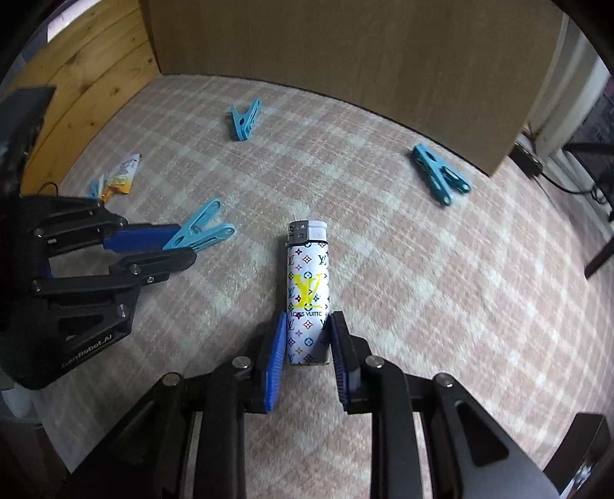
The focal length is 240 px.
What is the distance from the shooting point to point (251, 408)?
65 mm

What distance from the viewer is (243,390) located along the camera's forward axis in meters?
0.068

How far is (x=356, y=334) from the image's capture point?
12.8 cm

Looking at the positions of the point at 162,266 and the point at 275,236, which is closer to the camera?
the point at 162,266

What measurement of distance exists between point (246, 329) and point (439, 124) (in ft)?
0.712

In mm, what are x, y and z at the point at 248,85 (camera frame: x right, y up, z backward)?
(-72, 205, -223)

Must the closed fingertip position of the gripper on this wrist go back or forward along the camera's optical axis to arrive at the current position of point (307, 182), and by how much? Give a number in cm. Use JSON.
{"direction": "forward", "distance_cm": 3.6}

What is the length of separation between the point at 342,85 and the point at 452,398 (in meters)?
0.243

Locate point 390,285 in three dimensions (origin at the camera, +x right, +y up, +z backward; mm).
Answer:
(49, -18, -136)

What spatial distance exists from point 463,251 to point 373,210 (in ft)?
0.232

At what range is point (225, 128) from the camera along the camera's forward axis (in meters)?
0.197

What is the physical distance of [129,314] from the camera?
0.309ft

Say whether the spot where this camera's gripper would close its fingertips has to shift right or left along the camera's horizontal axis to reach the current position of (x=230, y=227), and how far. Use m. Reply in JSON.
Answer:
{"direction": "left", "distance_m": 0.053}

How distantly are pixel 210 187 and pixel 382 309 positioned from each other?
156 millimetres

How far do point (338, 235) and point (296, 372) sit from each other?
0.288 feet

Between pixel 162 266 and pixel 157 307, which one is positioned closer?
pixel 162 266

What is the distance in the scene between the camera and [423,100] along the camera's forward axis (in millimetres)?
148

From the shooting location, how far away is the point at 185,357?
0.131 meters

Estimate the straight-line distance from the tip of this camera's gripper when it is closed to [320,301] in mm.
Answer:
15

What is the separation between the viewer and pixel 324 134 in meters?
0.181

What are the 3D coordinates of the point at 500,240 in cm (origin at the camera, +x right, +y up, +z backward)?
(14.9, 1.2, -13.7)

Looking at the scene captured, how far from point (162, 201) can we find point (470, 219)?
9.92 inches

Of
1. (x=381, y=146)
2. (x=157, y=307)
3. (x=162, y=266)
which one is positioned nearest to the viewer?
(x=162, y=266)

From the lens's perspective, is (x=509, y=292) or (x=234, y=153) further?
(x=234, y=153)

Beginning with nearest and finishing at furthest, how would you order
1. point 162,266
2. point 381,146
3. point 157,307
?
1. point 162,266
2. point 157,307
3. point 381,146

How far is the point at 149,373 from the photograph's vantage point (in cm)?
12.8

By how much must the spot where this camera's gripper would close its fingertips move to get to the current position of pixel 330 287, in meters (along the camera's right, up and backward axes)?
(0.012, 0.018, -0.010)
